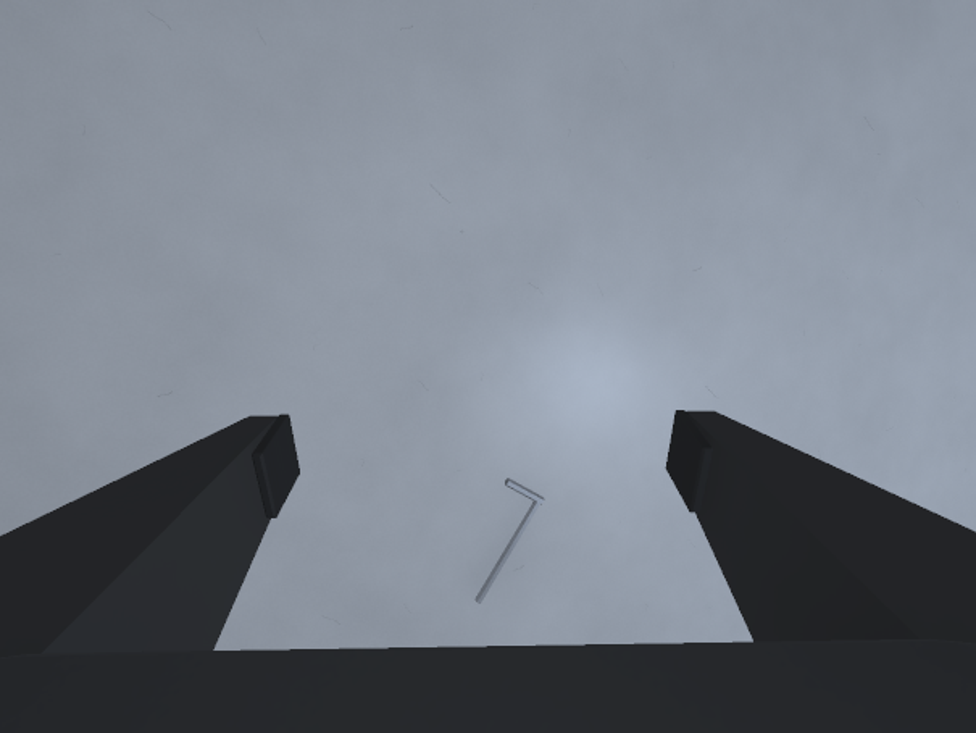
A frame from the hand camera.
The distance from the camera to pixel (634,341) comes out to 8.6 in.
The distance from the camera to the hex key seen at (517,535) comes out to 8.2 in.
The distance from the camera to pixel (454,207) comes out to 7.5 in.
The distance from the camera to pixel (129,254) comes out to 6.4 in.
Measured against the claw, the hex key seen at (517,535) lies right.
